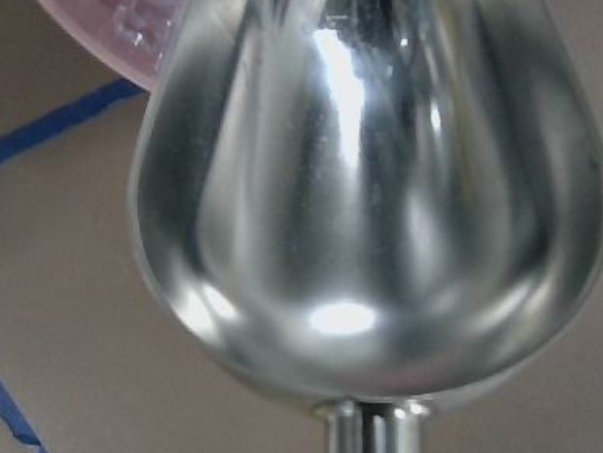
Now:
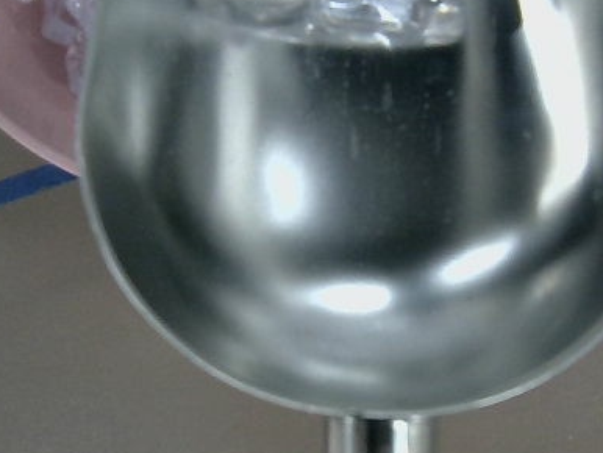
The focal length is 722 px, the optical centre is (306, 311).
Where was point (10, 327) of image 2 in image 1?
[61, 263]
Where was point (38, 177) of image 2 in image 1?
[61, 117]
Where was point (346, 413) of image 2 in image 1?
moved
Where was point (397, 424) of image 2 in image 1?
moved
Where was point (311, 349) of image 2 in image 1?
moved
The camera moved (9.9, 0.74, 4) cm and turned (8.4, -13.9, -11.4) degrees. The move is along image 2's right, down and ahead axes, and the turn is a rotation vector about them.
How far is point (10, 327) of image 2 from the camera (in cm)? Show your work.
In image 1: (61, 263)
Lens distortion: small
Without the rotation = (61, 263) rotated by (-8.4, 13.9, 11.4) degrees = (248, 340)
Shift in x = 248 - 10 = 238 px
Pixels from centre = 248 - 306 = -58 px
Depth = (focal length · move right - pixels from centre · move ahead) / shift = (722 · 9.9 - (-58) · 4) / 238 = (7147.8 - (-232)) / 238 = 7379.8 / 238 = 31.0 cm
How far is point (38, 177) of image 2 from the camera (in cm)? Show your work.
In image 1: (61, 117)
Lens distortion: small
Without the rotation = (61, 117) rotated by (-8.4, 13.9, 11.4) degrees = (278, 208)
Shift in x = 278 - 38 = 240 px
Pixels from centre = 278 - 306 = -28 px
Depth = (focal length · move right - pixels from centre · move ahead) / shift = (722 · 9.9 - (-28) · 4) / 240 = (7147.8 - (-112)) / 240 = 7259.8 / 240 = 30.2 cm
